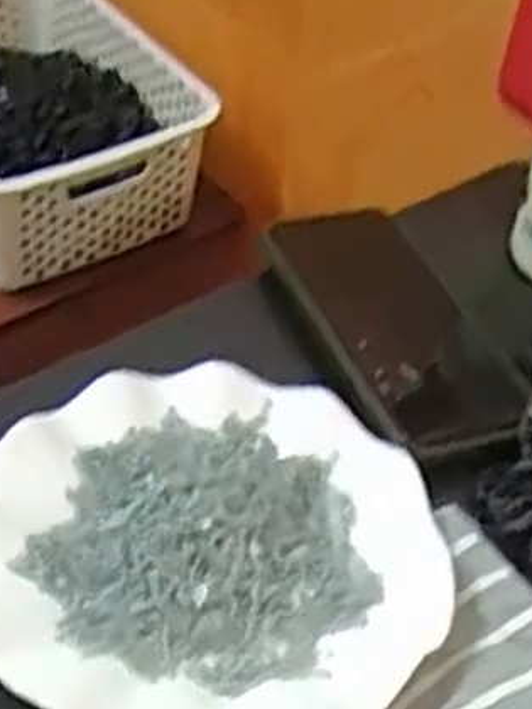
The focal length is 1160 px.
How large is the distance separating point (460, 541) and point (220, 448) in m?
0.106

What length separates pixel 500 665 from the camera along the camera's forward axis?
44.6cm

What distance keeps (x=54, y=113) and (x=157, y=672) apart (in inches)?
24.15

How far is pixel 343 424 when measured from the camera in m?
0.506

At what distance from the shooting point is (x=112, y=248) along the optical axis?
916 millimetres

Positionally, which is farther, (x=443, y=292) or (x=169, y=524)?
(x=443, y=292)

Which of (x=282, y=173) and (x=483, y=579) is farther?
(x=282, y=173)

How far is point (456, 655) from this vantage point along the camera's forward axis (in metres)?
0.449

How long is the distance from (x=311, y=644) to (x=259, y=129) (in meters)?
0.568

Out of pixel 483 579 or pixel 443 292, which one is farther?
pixel 443 292

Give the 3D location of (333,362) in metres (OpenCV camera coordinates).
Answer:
(0.038, 0.005, 0.666)

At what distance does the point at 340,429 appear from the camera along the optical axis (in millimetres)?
505

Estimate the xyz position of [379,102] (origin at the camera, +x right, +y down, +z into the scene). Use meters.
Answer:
(0.088, -0.200, 0.950)

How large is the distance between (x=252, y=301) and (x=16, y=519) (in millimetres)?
212

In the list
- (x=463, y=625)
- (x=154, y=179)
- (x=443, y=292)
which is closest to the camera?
(x=463, y=625)

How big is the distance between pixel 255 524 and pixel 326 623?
4.9 centimetres

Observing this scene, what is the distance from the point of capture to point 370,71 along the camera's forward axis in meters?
0.943

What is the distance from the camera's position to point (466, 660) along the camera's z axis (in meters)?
0.447

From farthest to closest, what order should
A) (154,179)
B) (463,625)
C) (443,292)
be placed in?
(154,179) → (443,292) → (463,625)

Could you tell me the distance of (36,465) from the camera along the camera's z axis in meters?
0.478

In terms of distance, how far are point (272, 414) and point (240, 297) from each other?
126 mm

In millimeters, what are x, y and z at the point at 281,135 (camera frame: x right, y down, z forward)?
(11, -173, 938)

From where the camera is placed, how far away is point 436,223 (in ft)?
2.168
